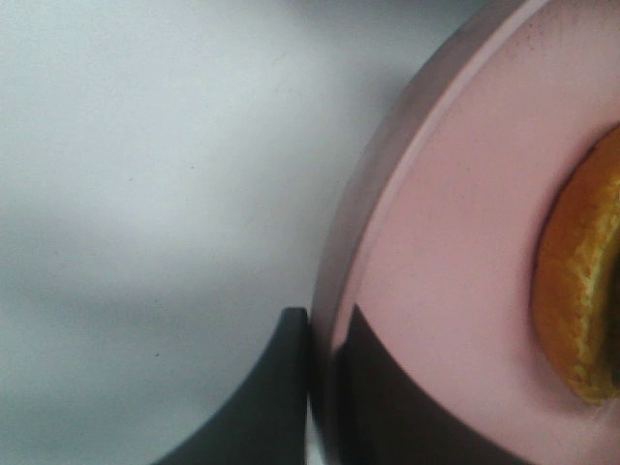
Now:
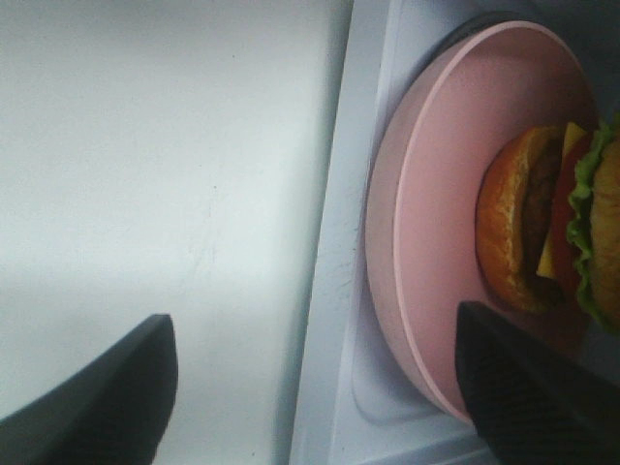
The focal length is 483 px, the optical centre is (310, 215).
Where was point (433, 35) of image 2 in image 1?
out of view
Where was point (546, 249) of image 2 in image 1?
out of view
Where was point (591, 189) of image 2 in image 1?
out of view
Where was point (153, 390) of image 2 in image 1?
on the gripper
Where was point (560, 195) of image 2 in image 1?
out of view
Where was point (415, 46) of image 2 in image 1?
out of view
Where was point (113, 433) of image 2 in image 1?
on the gripper
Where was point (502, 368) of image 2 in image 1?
on the gripper
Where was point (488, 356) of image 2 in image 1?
on the gripper
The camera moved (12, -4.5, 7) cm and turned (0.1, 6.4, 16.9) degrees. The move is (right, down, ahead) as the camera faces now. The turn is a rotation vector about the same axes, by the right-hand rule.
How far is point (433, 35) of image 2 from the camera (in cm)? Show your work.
In image 1: out of view, so can't triangulate
Depth by eye ~ 24.7 cm
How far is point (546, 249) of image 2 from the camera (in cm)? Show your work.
In image 1: out of view, so can't triangulate
Depth by eye ~ 23.9 cm
